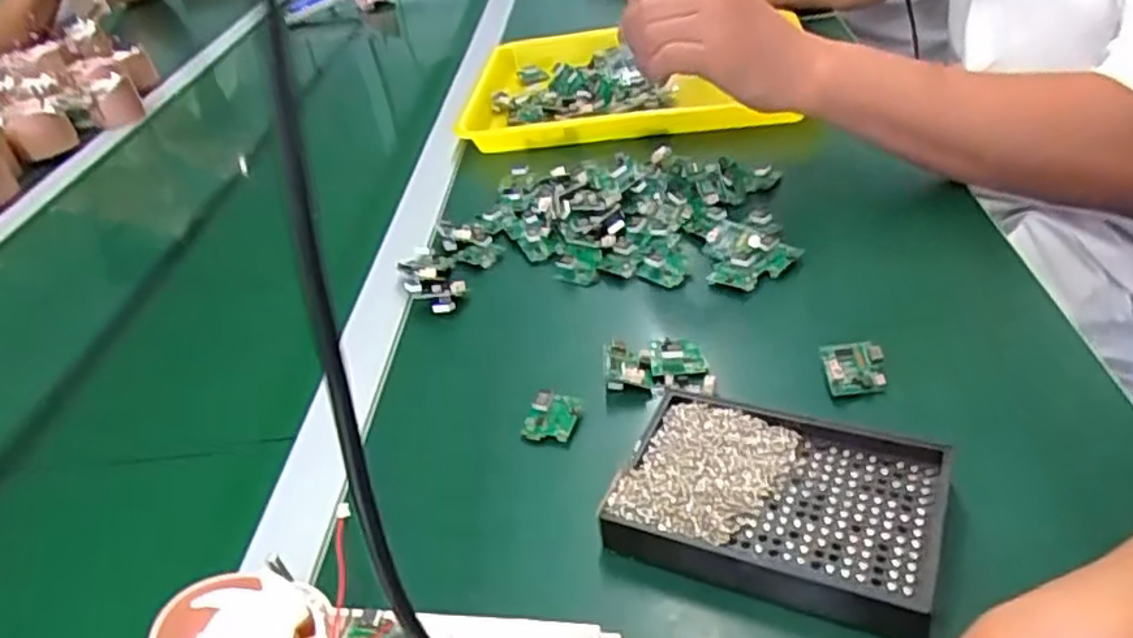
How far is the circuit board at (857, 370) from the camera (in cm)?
42.0
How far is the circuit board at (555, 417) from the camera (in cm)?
42.9
